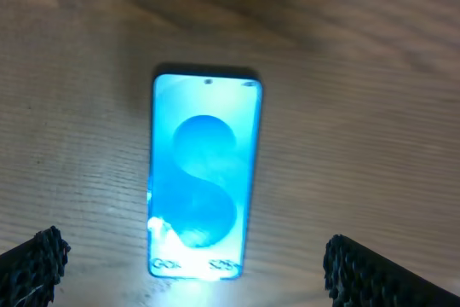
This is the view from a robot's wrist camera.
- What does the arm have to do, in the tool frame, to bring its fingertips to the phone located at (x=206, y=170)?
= 0.9 centimeters to the right; 2.6 centimeters down; 10.2 centimeters forward
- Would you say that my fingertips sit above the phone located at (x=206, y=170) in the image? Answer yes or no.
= No
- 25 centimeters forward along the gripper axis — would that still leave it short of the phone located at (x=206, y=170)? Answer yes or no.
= No
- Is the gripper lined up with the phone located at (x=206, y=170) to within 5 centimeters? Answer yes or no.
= Yes
